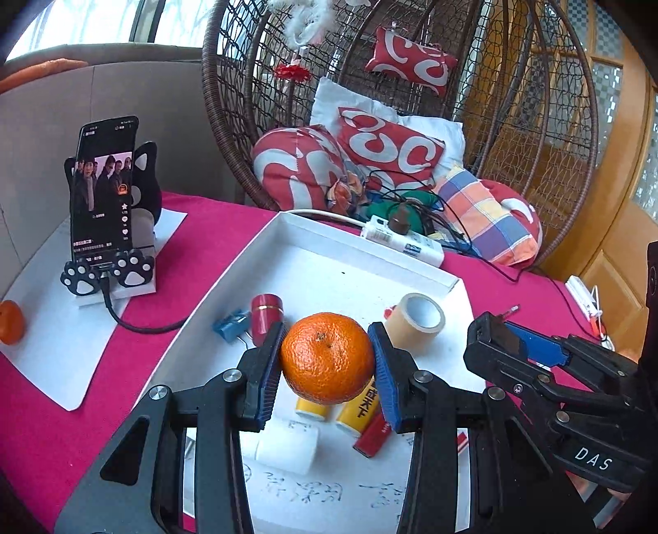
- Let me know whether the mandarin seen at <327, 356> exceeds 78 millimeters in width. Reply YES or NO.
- NO
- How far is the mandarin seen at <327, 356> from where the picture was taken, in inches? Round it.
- approx. 4 inches
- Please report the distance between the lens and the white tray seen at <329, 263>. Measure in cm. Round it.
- approx. 31 centimeters
